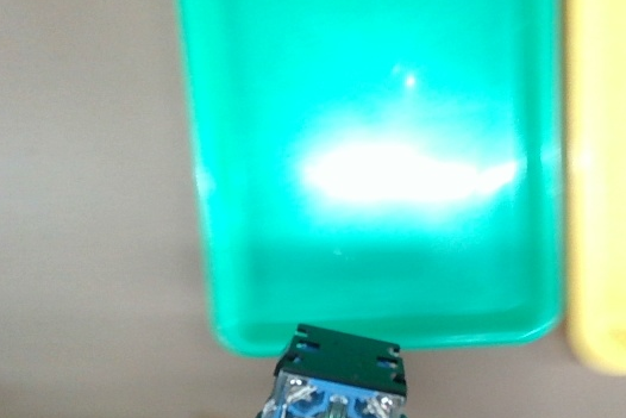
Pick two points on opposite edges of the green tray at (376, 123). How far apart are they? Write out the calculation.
Real size ~ 25.6 cm
Edges: (195, 170), (559, 166)
Size in the image = sqrt((559 - 195)**2 + (170 - 166)**2) = 364 px
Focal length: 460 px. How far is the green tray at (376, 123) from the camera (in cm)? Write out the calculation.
Depth = focal length * real size / size in the image = 460 * 25.6 / 364 = 32.4 cm
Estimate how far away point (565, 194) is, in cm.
31.8
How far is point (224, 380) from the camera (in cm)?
37.3
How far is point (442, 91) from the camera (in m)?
0.333
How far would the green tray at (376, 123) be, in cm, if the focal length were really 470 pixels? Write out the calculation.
Depth = focal length * real size / size in the image = 470 * 25.6 / 364 = 33.1 cm
